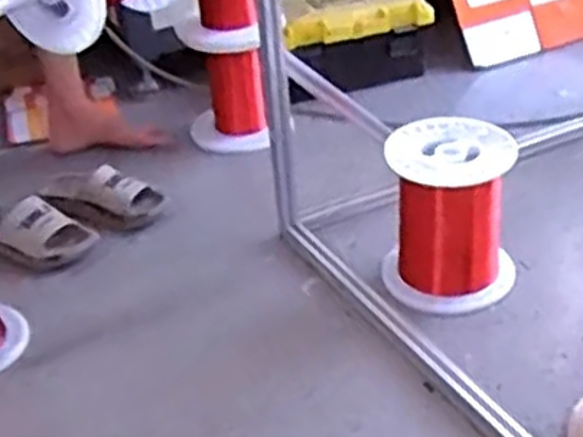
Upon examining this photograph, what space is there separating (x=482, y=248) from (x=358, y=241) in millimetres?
280

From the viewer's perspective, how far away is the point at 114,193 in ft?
5.444

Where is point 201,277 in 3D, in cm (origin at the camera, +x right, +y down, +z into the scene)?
(-14.7, 9.8, 157.8)

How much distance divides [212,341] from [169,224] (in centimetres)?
28.4

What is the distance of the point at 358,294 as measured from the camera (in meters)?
1.502

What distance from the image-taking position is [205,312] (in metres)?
1.516

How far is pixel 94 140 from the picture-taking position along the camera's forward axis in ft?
6.466

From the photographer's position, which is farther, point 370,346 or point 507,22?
point 507,22

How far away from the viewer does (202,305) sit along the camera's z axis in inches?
60.21

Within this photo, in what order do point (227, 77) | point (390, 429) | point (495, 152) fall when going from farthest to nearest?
point (227, 77) → point (495, 152) → point (390, 429)

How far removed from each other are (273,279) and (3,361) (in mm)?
425

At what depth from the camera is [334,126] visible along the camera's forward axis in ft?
6.568

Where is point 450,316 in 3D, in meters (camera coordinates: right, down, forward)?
(0.243, 0.150, 1.429)

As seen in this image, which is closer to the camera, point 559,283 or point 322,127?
point 559,283

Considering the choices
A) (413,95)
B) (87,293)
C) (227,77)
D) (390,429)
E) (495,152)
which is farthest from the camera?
(413,95)

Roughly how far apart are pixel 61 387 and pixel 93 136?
0.704 metres

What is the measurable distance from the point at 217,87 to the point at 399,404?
88.1 centimetres

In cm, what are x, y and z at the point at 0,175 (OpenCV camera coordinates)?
(-56.0, -8.3, 191.2)

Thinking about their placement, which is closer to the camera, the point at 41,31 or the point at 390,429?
the point at 390,429

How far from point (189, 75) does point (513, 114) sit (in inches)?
28.21

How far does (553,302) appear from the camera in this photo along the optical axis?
141.8 centimetres

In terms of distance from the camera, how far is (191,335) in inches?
58.17

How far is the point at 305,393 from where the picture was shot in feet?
4.258
